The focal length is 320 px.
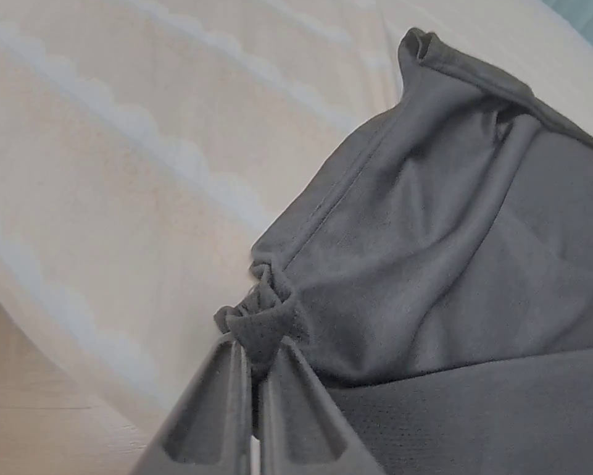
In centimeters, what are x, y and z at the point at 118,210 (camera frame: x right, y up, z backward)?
(-6.8, 0.8, -11.2)

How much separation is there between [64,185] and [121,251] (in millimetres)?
38

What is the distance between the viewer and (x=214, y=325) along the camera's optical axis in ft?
0.363

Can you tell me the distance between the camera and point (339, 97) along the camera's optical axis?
0.566ft

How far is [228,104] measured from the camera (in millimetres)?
146

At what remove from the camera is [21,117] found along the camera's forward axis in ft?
0.352

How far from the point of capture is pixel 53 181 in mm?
106

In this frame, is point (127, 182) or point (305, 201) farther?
point (305, 201)

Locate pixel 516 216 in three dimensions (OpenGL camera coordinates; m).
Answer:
(0.133, 0.008, -0.176)

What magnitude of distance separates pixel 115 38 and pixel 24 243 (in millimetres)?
122

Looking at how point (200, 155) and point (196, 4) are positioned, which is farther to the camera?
point (196, 4)

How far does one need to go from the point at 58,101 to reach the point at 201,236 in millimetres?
97

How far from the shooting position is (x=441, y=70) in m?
0.191

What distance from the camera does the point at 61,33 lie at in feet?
0.418

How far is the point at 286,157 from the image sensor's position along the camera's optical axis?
0.145 meters

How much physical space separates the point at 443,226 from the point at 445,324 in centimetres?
4.6

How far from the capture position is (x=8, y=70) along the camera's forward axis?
4.33 inches

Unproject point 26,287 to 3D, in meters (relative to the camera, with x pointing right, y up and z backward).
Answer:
(-0.100, -0.024, -0.097)

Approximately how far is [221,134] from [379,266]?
0.293 ft

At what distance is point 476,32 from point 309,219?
0.360 metres

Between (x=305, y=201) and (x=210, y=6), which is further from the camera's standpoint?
(x=210, y=6)
